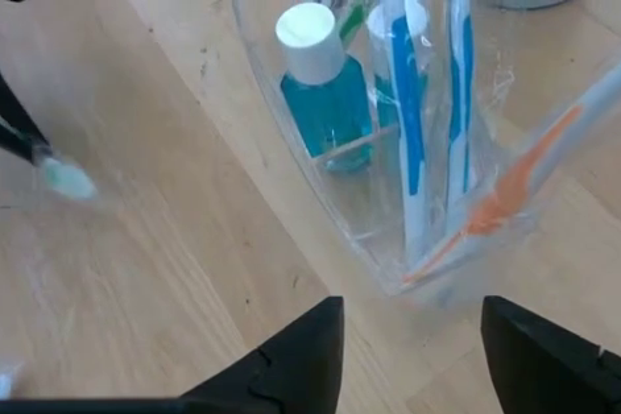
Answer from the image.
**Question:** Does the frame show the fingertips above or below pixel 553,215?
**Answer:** Below.

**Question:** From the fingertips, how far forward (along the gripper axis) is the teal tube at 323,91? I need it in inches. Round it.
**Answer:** ~4 inches.

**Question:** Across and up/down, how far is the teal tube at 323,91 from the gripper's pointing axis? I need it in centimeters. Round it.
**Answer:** 3 centimeters to the left / 5 centimeters up.

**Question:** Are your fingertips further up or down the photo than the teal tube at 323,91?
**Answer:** Down.

